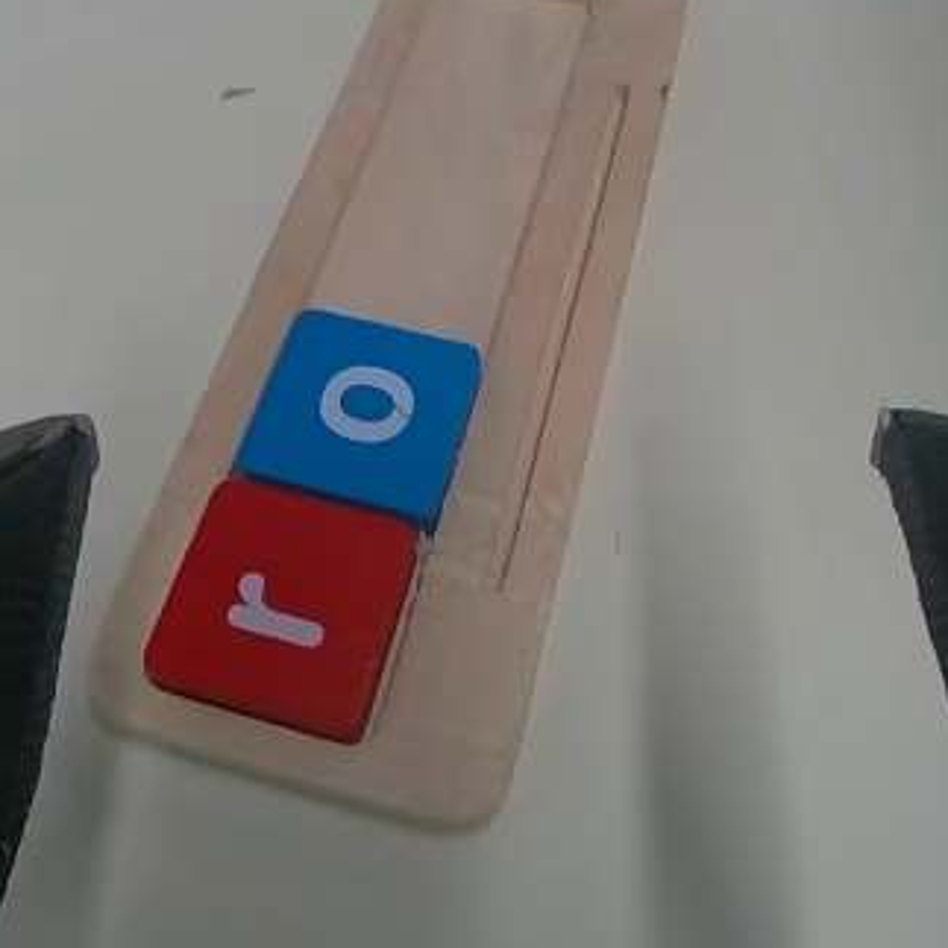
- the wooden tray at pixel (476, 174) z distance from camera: 19.0 cm
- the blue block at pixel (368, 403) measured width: 2.8 cm
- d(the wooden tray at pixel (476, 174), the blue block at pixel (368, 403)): 5.2 cm
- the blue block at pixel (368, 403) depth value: 15.6 cm
